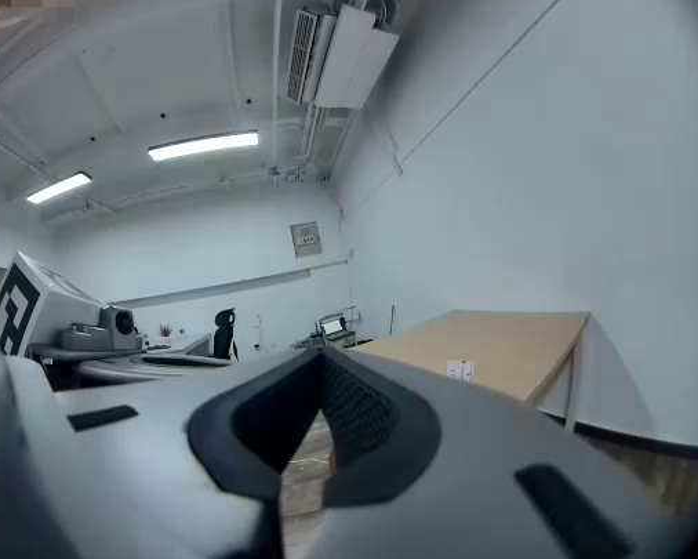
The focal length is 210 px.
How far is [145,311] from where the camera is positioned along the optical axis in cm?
247.6

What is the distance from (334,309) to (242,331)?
1547 millimetres

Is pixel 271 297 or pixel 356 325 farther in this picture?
pixel 356 325

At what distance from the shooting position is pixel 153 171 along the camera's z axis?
6.796 feet

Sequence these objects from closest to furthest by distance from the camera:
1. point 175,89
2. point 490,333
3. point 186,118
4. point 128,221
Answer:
point 490,333
point 175,89
point 186,118
point 128,221

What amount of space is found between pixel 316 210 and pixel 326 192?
1.284ft

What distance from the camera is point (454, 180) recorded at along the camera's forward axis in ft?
4.391

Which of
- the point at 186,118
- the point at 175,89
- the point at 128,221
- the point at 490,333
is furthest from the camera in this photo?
the point at 128,221

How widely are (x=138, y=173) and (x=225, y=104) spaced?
1.896 metres

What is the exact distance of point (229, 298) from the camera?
2.965 meters

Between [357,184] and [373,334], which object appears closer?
[357,184]

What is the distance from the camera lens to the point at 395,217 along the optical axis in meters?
2.126

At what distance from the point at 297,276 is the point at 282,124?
2.249m

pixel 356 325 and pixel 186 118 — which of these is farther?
pixel 356 325

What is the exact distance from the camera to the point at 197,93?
4.340 feet

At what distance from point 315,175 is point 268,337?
286.4 cm

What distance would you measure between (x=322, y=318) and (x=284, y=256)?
3.904 ft

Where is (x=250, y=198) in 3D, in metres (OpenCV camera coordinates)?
(-1.617, -1.331, 3.009)

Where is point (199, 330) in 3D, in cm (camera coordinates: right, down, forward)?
(-233.1, 88.4, 279.5)

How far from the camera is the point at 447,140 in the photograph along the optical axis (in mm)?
1247

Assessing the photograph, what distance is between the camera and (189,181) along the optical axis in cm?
234.3

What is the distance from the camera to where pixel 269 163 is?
2.794 m

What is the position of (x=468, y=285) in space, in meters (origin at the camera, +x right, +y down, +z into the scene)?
(0.895, 0.057, 1.499)
